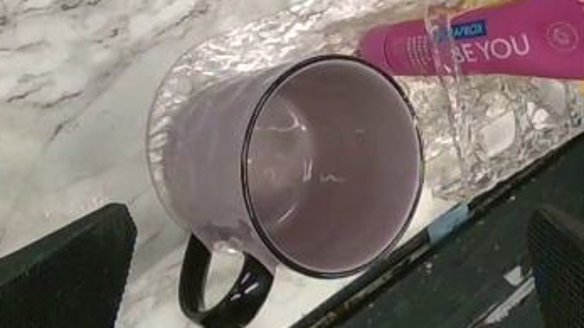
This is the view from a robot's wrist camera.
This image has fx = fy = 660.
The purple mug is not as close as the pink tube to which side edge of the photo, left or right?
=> right
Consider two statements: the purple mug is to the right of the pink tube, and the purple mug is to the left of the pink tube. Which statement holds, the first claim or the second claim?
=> the second claim
